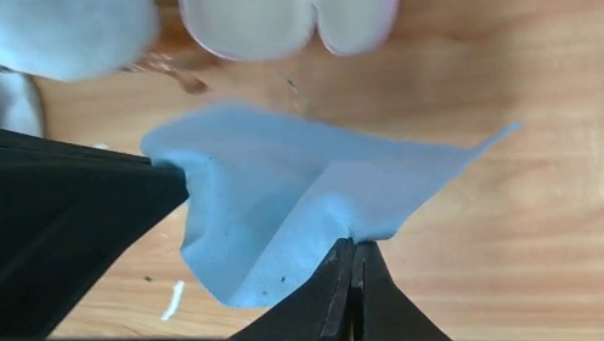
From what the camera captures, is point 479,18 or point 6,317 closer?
point 6,317

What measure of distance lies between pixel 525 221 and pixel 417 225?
54 mm

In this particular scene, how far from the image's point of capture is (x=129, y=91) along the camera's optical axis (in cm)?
32.8

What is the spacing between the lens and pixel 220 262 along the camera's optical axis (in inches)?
7.21

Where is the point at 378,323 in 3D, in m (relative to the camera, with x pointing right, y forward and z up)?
(0.013, 0.084, -0.025)

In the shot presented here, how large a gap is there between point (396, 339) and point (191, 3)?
0.670 ft

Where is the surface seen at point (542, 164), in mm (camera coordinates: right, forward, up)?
(113, 232, 3)

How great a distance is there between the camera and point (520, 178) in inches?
9.32

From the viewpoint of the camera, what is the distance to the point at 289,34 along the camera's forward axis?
0.26 m

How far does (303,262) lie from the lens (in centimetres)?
16.4

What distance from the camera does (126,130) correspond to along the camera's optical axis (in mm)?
334

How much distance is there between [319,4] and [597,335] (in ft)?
0.69

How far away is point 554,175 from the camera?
0.23 metres

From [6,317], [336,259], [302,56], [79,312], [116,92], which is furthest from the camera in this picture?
[79,312]

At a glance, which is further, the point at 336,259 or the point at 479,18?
the point at 479,18

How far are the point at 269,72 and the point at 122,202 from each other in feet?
0.46

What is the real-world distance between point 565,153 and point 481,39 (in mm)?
66

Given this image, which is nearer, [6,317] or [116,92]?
[6,317]

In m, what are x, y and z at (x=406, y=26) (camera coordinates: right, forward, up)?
(0.051, 0.249, 0.070)

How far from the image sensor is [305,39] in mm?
260

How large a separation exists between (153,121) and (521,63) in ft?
0.69

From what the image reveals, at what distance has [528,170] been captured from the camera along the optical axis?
9.24 inches

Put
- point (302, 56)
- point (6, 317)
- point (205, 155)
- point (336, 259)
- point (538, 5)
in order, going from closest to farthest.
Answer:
1. point (336, 259)
2. point (6, 317)
3. point (205, 155)
4. point (538, 5)
5. point (302, 56)
